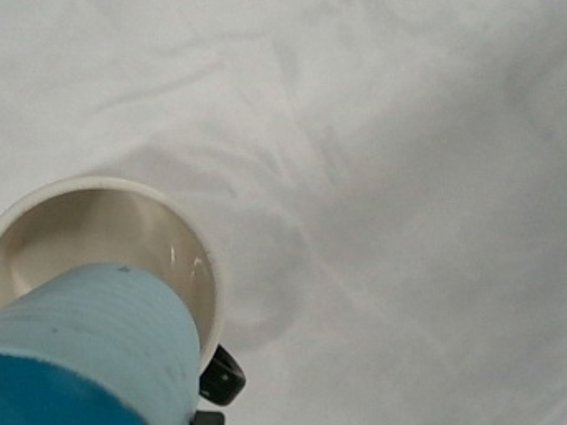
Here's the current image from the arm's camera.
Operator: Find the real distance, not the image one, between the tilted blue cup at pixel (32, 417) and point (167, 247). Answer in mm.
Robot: approximately 120 mm
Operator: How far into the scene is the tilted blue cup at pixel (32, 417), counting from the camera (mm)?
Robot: approximately 186 mm
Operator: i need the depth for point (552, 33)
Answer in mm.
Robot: approximately 366 mm
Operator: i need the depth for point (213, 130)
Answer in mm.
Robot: approximately 320 mm
